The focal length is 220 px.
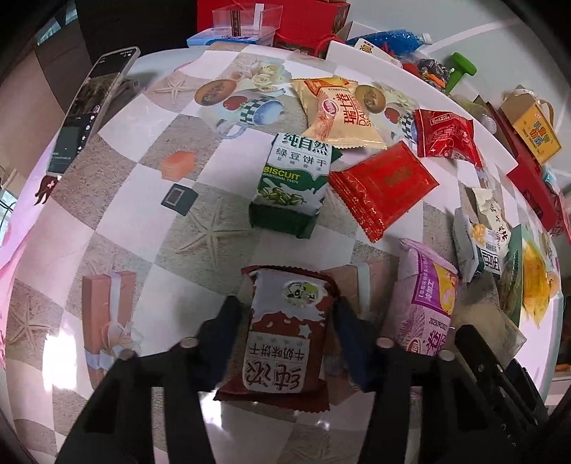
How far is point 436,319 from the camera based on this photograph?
102mm

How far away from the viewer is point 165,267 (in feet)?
0.42

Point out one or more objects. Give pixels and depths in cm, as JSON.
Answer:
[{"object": "brown biscuit pack", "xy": [281, 331], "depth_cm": 9.8}, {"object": "checkered table", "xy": [118, 185], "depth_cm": 13.6}]

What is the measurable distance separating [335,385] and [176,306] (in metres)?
0.11

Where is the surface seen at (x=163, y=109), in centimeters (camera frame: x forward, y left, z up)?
(16.3, 12.0, 13.5)

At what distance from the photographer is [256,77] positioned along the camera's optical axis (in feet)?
0.63

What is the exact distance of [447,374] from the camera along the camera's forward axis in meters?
0.05

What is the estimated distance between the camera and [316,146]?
0.466 feet

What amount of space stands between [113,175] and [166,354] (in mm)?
153

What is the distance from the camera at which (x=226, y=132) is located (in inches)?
6.53

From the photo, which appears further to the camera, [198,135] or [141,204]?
[198,135]

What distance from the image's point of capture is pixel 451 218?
0.17 m

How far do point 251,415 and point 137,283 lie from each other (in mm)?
113

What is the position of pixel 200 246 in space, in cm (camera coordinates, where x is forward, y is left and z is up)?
(13.5, 5.4, -0.1)

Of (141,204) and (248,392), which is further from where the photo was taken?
(141,204)

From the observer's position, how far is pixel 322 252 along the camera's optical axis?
0.472 ft

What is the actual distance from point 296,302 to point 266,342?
0.082 feet

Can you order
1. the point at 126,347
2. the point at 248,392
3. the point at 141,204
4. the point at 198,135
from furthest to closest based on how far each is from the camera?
the point at 198,135 → the point at 141,204 → the point at 126,347 → the point at 248,392
